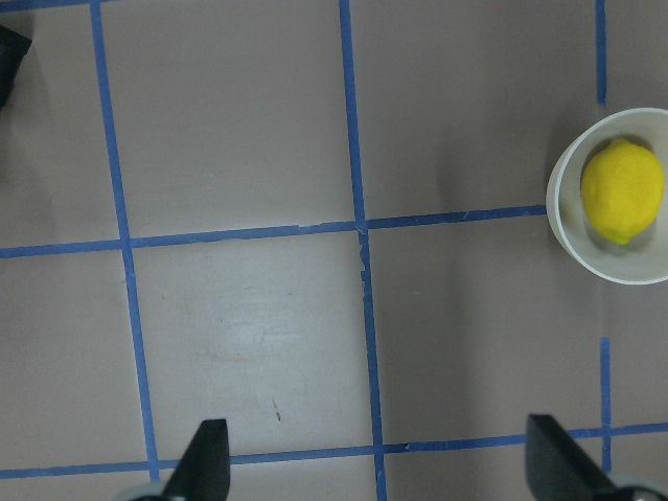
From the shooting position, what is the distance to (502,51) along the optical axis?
464 mm

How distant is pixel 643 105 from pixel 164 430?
588 millimetres

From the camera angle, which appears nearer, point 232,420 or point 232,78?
point 232,78

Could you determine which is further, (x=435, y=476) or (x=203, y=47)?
(x=435, y=476)

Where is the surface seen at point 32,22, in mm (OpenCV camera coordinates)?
(-292, -221, 468)

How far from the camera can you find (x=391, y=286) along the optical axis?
49.2cm

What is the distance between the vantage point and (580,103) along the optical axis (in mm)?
469

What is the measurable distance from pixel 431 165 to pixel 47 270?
40.3 centimetres

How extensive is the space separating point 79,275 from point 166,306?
9.4 centimetres

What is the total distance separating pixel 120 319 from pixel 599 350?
49.6cm

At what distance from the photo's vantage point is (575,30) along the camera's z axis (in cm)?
46.0

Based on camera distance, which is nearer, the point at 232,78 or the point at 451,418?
the point at 232,78

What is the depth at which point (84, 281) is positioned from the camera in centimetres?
49.7

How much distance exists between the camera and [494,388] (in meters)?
0.50

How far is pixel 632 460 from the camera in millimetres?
509

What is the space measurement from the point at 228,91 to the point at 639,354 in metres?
0.49

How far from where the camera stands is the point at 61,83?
474 mm

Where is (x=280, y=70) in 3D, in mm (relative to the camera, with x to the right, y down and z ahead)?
(-52, -175, 470)

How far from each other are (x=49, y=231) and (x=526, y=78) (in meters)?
0.50

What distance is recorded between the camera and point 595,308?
0.49 meters

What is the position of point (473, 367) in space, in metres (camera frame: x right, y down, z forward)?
(0.144, 0.121, 0.500)
